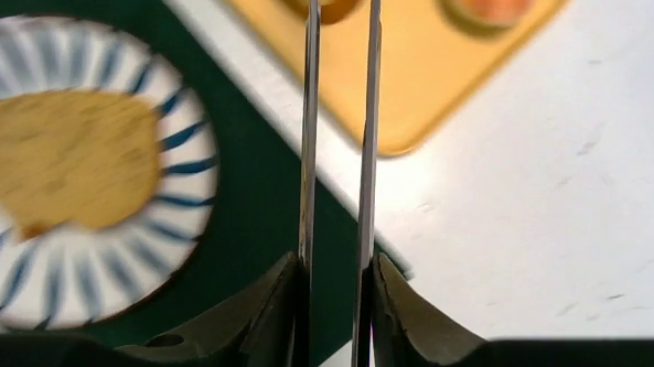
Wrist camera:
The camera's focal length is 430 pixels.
The striped plate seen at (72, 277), left or right of the fingertips, and how much?
1: left by 18.5 cm 2: right by 18.5 cm
1
How far in front of the tool tip does the striped plate sit along the tool axis, ignoring sideways offset?
1: 6.7 cm 2: 1.9 cm 3: 2.9 cm 4: 4.4 cm
1
